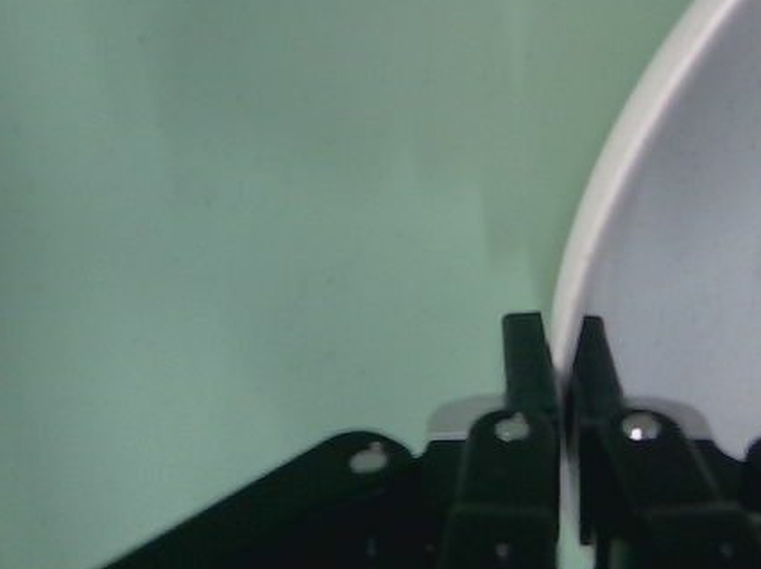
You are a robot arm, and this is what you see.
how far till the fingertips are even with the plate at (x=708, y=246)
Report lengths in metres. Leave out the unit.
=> 0.031
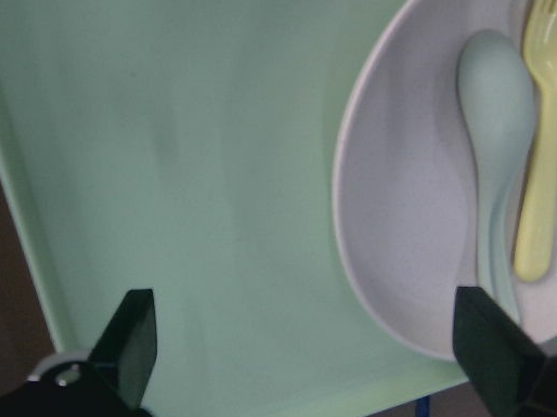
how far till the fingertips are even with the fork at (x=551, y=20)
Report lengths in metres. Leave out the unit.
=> 0.082
